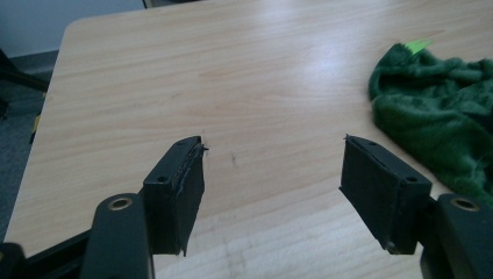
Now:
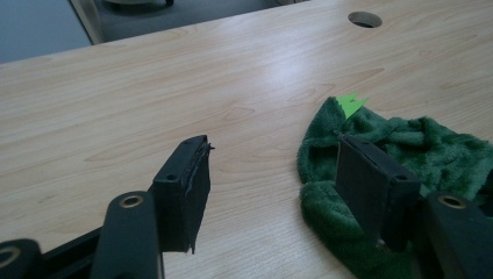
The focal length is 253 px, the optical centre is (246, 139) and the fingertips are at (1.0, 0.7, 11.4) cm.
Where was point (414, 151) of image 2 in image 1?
[471, 83]
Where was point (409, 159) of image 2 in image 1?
[467, 87]
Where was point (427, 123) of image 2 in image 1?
[486, 63]
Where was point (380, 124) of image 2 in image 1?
[443, 61]
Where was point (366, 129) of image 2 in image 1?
[431, 63]
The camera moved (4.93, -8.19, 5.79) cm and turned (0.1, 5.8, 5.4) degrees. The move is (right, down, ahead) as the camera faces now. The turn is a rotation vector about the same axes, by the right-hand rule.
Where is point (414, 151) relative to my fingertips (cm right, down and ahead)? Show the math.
Same point in image 1: (471, 83)
Lens distortion: small
Corrected for the turn = (471, 83) rotated by (-0.1, -5.8, -5.4) degrees = (423, 70)
Disparity in y = 70 − 151 = -81 px
Pixels from centre = 70 − 139 = -69 px
Depth = (focal length × move down − pixels from centre × move ahead) / disparity = (253 × (-8.19) − (-69) × 5.79) / (-81) = (-2072.07 − (-399.51)) / (-81) = -1672.56 / (-81) = 20.6 cm
Right of the camera = (x − centre x) × depth / focal length = (414 − 246) × 20.6 / 253 = 13.7 cm
Down from the camera = (y − centre y) × depth / focal length = (151 − 139) × 20.6 / 253 = 1.0 cm
From the fingertips = (right, down, depth) − fingertips = (13.7, 1.0, 20.6) − (1.0, 0.7, 11.4) = (12.7, 0.3, 9.2) cm
Between the fingers? no
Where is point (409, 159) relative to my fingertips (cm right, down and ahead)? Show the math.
Same point in image 1: (467, 87)
Lens distortion: small
Corrected for the turn = (467, 87) rotated by (-0.1, -5.8, -5.4) degrees = (420, 74)
Disparity in y = 74 − 159 = -85 px
Pixels from centre = 74 − 139 = -65 px
Depth = (focal length × move down − pixels from centre × move ahead) / disparity = (253 × (-8.19) − (-65) × 5.79) / (-85) = (-2072.07 − (-376.35)) / (-85) = -1695.72 / (-85) = 19.9 cm
Right of the camera = (x − centre x) × depth / focal length = (409 − 246) × 19.9 / 253 = 12.8 cm
Down from the camera = (y − centre y) × depth / focal length = (159 − 139) × 19.9 / 253 = 1.6 cm
From the fingertips = (right, down, depth) − fingertips = (12.8, 1.6, 19.9) − (1.0, 0.7, 11.4) = (11.8, 0.9, 8.5) cm
Between the fingers? no
